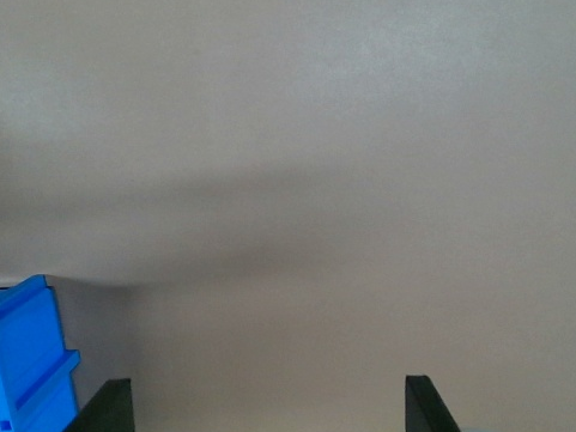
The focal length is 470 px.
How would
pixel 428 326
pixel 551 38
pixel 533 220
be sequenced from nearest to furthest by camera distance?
pixel 551 38 < pixel 533 220 < pixel 428 326

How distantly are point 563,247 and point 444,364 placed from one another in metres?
0.217

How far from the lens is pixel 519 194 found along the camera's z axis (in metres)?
0.561

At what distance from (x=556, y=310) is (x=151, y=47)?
609mm

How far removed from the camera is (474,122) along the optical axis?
54.5cm

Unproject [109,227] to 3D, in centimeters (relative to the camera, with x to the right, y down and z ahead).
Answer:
(-23.5, 1.6, 61.6)

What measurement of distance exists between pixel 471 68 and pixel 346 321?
0.351 metres

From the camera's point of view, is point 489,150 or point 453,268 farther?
point 453,268

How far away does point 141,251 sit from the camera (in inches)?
24.42

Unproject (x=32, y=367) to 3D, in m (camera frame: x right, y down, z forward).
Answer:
(-0.318, 0.190, 0.582)

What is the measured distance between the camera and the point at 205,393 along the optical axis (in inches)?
26.12

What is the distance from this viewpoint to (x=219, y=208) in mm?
597

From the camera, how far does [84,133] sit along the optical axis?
58.9cm

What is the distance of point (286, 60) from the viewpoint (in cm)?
54.7

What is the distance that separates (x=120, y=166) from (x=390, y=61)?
35.9 cm

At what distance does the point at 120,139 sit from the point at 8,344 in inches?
10.74

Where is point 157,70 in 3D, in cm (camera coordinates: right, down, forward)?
(-15.7, -17.6, 56.2)

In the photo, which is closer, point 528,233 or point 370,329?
point 528,233

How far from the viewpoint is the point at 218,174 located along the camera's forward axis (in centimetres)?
58.6

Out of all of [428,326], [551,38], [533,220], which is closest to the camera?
[551,38]

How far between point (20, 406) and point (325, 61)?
53.5 centimetres

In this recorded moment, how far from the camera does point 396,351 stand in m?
0.623

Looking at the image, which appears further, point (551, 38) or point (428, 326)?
point (428, 326)
